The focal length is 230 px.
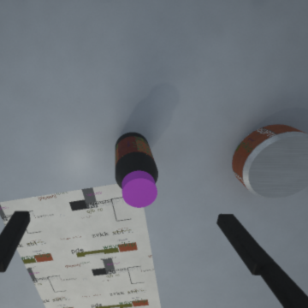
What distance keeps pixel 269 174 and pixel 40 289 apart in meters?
0.398

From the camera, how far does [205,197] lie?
0.333m

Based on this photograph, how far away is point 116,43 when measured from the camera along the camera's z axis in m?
0.233

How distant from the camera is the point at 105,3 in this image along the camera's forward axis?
0.216 m

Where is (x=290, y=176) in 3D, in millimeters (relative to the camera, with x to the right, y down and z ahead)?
(147, 26, 292)

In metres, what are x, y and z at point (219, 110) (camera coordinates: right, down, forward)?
(0.071, -0.051, 0.283)

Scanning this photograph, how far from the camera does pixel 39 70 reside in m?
0.228

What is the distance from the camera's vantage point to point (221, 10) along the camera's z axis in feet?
0.786

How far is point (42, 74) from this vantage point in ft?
0.753

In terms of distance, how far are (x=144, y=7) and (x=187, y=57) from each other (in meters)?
0.066

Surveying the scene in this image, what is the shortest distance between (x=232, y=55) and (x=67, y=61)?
17.5 cm

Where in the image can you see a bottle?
(135, 169)

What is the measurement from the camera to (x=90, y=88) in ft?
0.806

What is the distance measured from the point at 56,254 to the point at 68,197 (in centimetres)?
11.4

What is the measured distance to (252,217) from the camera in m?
0.359
